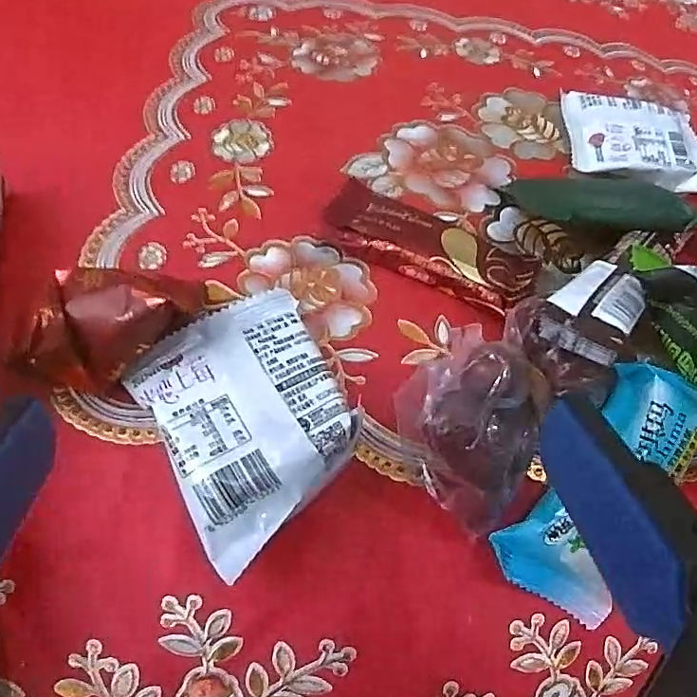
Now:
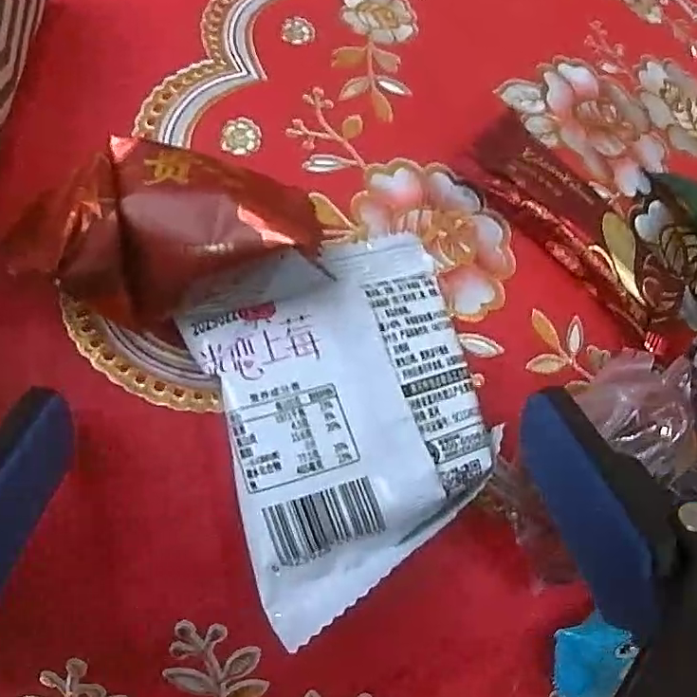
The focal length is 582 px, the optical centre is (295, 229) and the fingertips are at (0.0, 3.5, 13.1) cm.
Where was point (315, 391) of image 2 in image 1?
[215, 401]
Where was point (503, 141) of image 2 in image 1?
[349, 205]
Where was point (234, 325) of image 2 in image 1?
[158, 374]
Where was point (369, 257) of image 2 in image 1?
[247, 310]
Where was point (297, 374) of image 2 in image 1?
[201, 393]
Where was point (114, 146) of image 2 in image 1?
[58, 275]
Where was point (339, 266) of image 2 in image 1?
[224, 320]
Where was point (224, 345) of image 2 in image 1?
[153, 388]
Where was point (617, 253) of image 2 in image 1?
[459, 256]
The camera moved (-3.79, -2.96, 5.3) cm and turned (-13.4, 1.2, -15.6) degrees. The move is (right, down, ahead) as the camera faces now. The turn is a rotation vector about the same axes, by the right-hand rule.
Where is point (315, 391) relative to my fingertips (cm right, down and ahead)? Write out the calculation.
In image 1: (215, 401)
Lens distortion: small
With the camera's turn undone = (215, 401) rotated by (13.4, -1.2, 15.6) degrees = (182, 234)
Parallax in y = 234 − 391 = -157 px
Pixels from centre = 234 − 229 = 5 px
Depth = (focal length × move down − pixels from centre × move ahead) ÷ parallax = (582 × (-2.96) − 5 × 5.3) ÷ (-157) = (-1722.72 − 26.5) ÷ (-157) = -1749.22 ÷ (-157) = 11.1 cm
Right of the camera = (x − centre x) × depth ÷ focal length = (315 − 295) × 11.1 ÷ 582 = 0.4 cm
Down from the camera = (y − centre y) × depth ÷ focal length = (391 − 229) × 11.1 ÷ 582 = 3.1 cm
Offset = (right, down, depth) − fingertips = (0.4, 3.1, 11.1) − (0.0, 3.5, 13.1) = (0.4, -0.4, -2.0) cm
Between the fingers? yes
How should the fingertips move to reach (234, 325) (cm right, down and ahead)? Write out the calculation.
In image 1: (158, 374)
Lens distortion: small
With the camera's turn undone = (158, 374) rotated by (13.4, -1.2, 15.6) degrees = (133, 194)
Parallax in y = 194 − 325 = -131 px
Pixels from centre = 194 − 229 = -35 px
Depth = (focal length × move down − pixels from centre × move ahead) ÷ parallax = (582 × (-2.96) − (-35) × 5.3) ÷ (-131) = (-1722.72 − (-185.5)) ÷ (-131) = -1537.22 ÷ (-131) = 11.7 cm
Right of the camera = (x − centre x) × depth ÷ focal length = (234 − 295) × 11.7 ÷ 582 = -1.2 cm
Down from the camera = (y − centre y) × depth ÷ focal length = (325 − 229) × 11.7 ÷ 582 = 1.9 cm
Offset = (right, down, depth) − fingertips = (-1.2, 1.9, 11.7) − (0.0, 3.5, 13.1) = (-1.2, -1.6, -1.4) cm
Between the fingers? no
